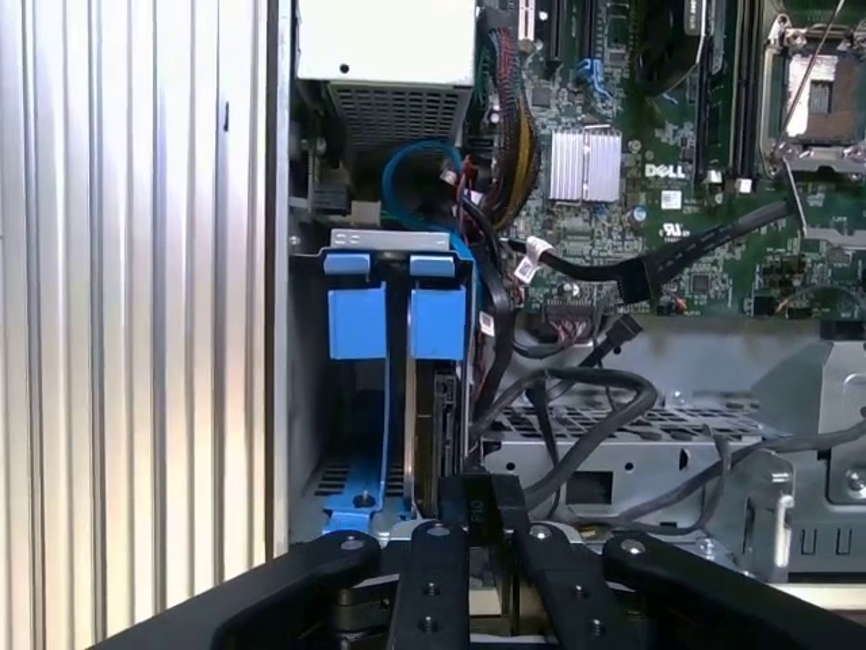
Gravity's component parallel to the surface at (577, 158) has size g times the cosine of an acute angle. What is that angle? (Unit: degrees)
approx. 87°

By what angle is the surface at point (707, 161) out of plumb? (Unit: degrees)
approx. 7°

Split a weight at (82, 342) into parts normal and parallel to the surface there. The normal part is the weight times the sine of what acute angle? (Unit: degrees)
approx. 90°

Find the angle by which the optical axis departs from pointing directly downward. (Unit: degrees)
approx. 3°

